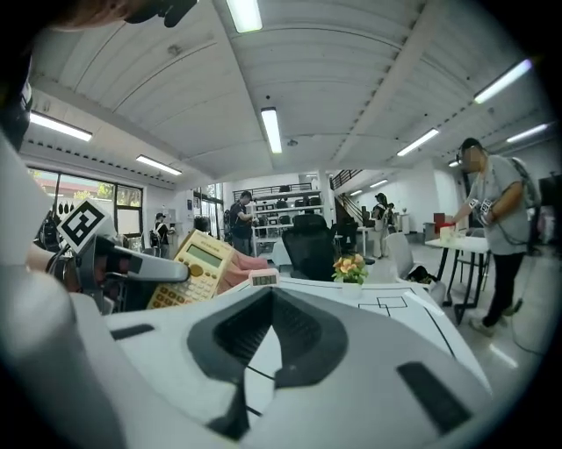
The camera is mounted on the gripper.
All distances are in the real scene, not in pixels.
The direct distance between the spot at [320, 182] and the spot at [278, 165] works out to 1.35 m.
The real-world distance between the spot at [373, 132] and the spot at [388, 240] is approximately 2.79 m.
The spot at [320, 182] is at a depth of 3.70 m.
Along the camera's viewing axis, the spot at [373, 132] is 2.17 m out.
